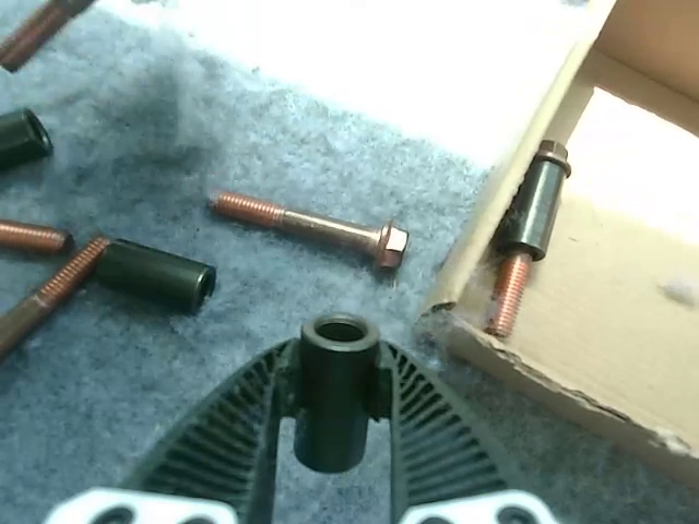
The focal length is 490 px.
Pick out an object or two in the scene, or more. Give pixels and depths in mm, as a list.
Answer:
- cardboard box [590, 329]: 183 mm
- loose bolt [318, 228]: 179 mm
- black sleeve [336, 415]: 116 mm

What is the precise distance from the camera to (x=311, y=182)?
19.2 centimetres

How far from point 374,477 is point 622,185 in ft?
0.488

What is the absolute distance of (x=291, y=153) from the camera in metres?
0.194

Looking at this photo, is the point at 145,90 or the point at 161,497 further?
the point at 145,90

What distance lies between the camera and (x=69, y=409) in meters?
0.163

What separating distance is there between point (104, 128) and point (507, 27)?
17.4 centimetres

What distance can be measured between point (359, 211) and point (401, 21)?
91 mm

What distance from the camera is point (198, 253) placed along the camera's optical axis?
18.0cm

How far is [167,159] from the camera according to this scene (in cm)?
18.9

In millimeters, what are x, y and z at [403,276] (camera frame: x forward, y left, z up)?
(184, -16, -5)

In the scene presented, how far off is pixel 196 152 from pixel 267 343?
0.261ft

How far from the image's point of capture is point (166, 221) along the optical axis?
0.183 meters

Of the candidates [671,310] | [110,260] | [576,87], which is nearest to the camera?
[110,260]

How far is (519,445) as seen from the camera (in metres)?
0.172

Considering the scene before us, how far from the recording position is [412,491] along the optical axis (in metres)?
0.079

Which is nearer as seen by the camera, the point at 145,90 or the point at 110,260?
the point at 110,260

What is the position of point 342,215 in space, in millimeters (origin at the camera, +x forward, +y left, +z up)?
(189, 8, 18)
